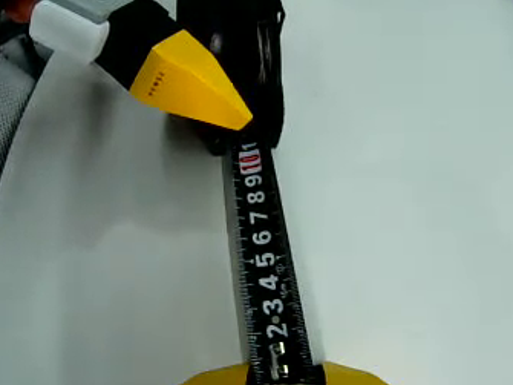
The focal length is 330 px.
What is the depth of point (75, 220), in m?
0.161
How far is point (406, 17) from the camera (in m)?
0.229
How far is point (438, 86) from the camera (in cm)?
19.6
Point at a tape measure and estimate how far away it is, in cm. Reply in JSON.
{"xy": [279, 356], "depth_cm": 10.9}
